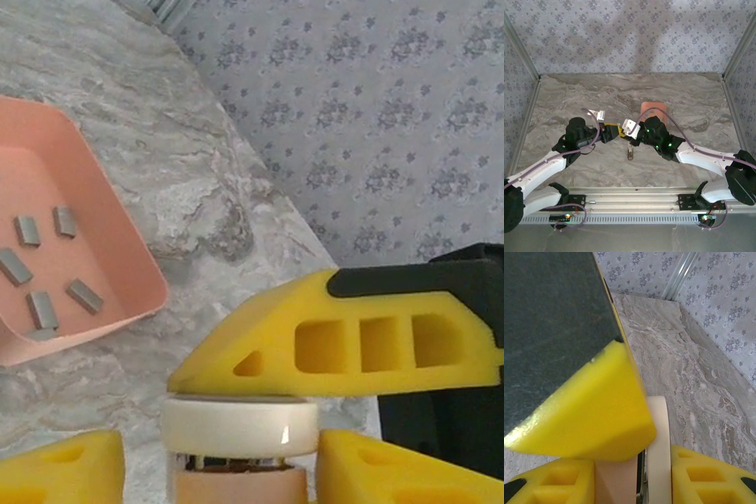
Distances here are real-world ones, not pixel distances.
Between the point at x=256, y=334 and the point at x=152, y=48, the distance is 66.9 cm.
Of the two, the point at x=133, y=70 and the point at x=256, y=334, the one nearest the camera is the point at x=256, y=334.
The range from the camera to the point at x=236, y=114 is 81.0 cm.
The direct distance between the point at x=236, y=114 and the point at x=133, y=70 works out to 22.5 cm.
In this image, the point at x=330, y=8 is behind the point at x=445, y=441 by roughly 57.3 cm.
